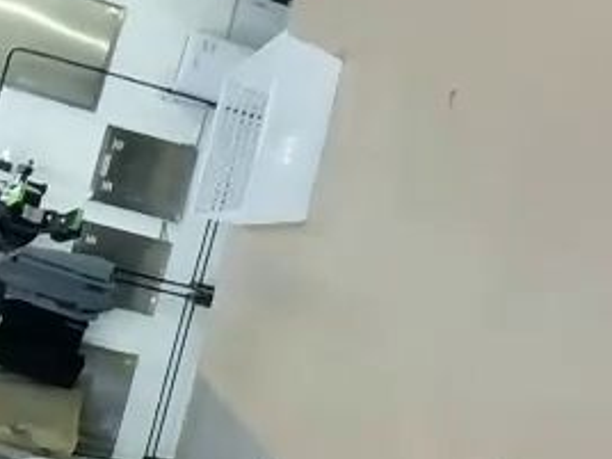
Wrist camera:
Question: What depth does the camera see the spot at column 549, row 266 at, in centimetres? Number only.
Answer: 47.6

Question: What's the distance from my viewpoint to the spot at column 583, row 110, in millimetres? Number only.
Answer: 480

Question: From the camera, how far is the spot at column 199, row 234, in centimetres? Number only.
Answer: 440.7

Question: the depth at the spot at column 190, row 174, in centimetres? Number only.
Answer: 438.7

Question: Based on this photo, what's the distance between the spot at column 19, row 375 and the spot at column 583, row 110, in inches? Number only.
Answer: 159.1

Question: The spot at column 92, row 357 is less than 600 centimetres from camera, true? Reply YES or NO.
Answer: YES

